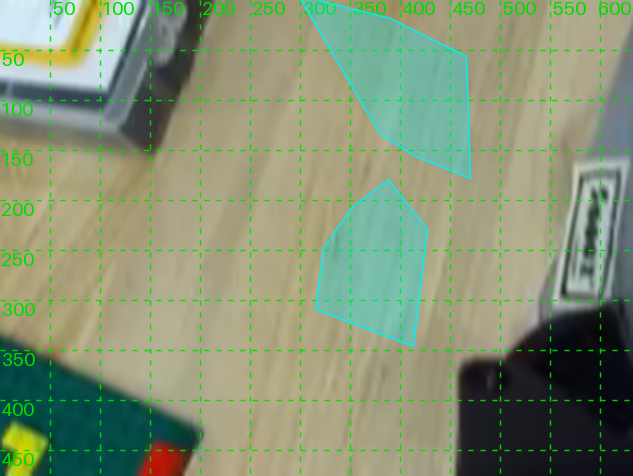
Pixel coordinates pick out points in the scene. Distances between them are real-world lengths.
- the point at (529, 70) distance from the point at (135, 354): 17.7 cm
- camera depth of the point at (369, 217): 30.6 cm
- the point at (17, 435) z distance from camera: 31.1 cm
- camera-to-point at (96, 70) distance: 32.5 cm
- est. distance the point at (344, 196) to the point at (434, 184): 3.4 cm
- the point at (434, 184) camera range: 30.2 cm
